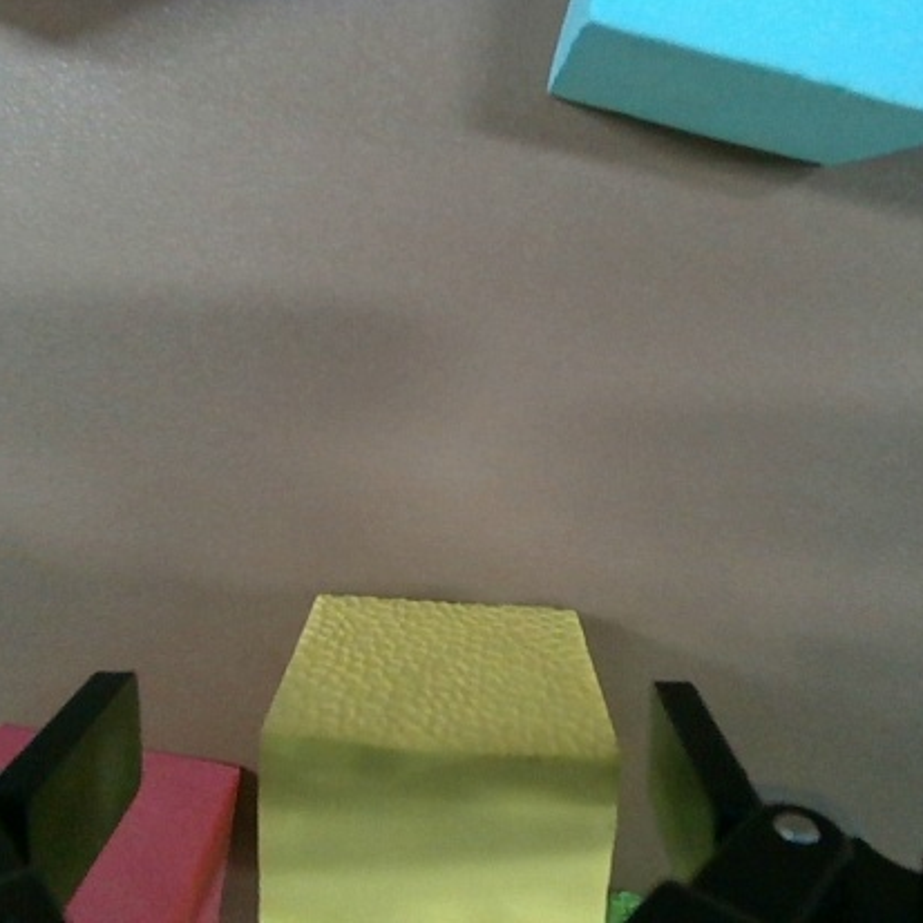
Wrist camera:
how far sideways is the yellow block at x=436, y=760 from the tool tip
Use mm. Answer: Right 8 millimetres
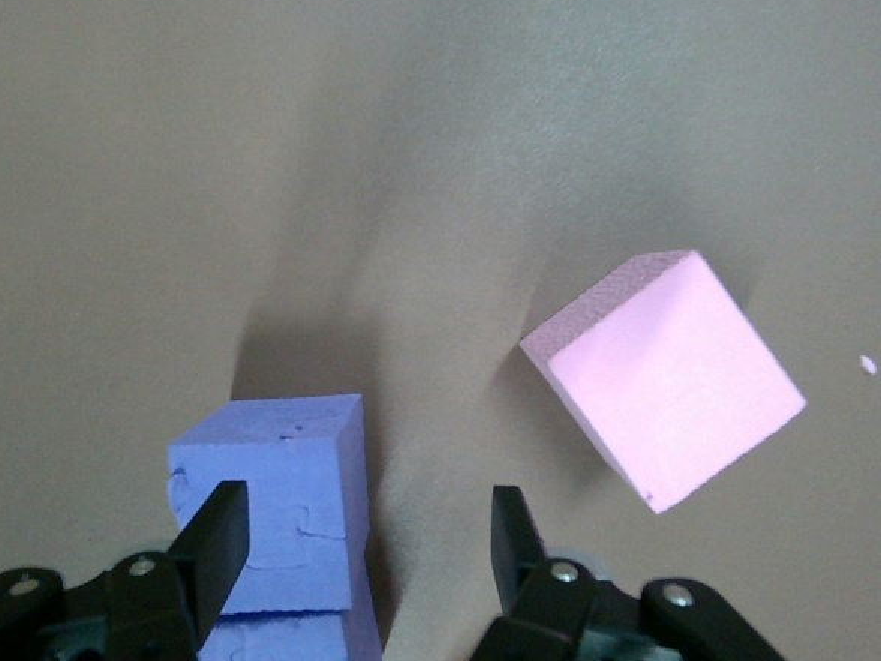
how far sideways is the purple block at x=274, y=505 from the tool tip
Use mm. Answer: Left 34 millimetres
